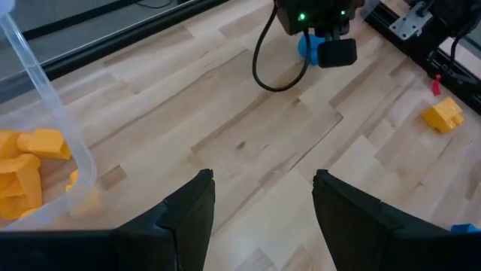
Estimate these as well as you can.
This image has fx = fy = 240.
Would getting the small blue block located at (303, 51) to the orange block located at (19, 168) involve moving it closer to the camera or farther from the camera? closer
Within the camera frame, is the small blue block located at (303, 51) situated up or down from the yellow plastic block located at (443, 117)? up
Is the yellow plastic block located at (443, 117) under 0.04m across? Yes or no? No.
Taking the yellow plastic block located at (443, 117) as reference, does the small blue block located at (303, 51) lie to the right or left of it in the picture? left
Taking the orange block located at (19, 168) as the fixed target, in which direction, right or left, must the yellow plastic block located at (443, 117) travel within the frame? left
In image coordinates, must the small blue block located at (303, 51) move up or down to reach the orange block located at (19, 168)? down
